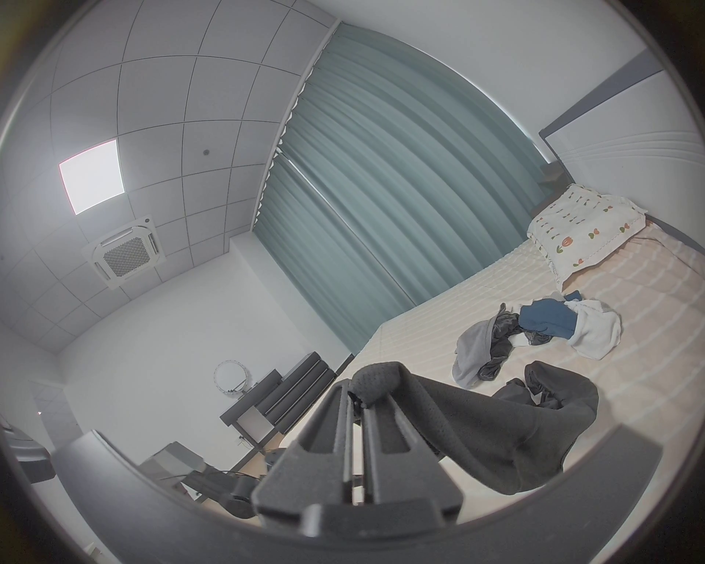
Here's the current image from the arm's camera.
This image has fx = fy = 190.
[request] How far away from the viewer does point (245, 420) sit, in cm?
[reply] approx. 210.4 centimeters
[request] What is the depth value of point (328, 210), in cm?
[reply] approx. 207.3 centimeters
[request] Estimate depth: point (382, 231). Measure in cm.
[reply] approx. 181.6 centimeters
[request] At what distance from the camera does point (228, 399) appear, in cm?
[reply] approx. 218.1 centimeters
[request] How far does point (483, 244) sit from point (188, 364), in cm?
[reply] approx. 385.9 centimeters
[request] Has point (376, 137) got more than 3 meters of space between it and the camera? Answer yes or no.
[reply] no
